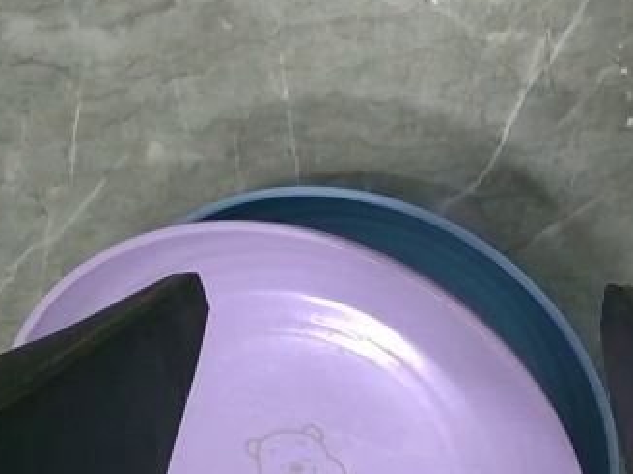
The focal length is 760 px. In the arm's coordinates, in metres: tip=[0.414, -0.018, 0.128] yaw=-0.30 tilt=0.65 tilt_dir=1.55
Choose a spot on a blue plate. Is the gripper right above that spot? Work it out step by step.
Blue plate: at (448, 255)
Going straight down, the gripper lands at: (487, 175)
Error right in the picture ≈ -0.008 m
Error up in the picture ≈ -0.021 m
Picture right, in the arm's axes = (cos(yaw), sin(yaw)) = (cos(-0.30), sin(-0.30)) = (0.955, -0.296)
Picture up, in the arm's axes = (-sin(yaw), cos(yaw)) = (0.296, 0.955)
Move = error right * picture right + error up * picture up = -0.008 * (0.955, -0.296) + (-0.021) * (0.296, 0.955) = (-0.014, -0.018) m
Goal = tip + move = (0.414, -0.018) + (-0.014, -0.018) = (0.400, -0.036) m
Distance to move = sqrt((-0.014)^2 + (-0.018)^2) = 0.023 m
Lined up (within 0.02 m)? 0.023 >= 0.02, so no
